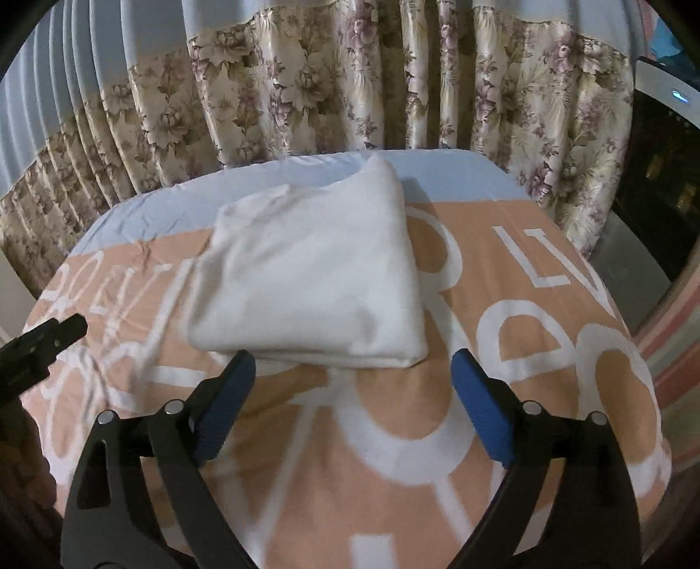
Operator: depth from camera for the peach bedsheet at x=438, y=482
Roughly is fine.
Robot: About 13 centimeters.
Operator: Which of the two, the floral curtain at x=350, y=88 or point x=302, y=467, is further from the camera?
Robot: The floral curtain at x=350, y=88.
Operator: Give a pixel on the white garment, and its distance along the optical axis in cm.
Robot: x=306, y=280, 22 centimeters
Operator: From the camera's point of view, which is nearer: point x=292, y=399 or point x=173, y=140?
Robot: Point x=292, y=399.
Operator: Estimate the distance from the camera to point x=228, y=249. Roughly is fine.
Robot: About 24 centimeters.
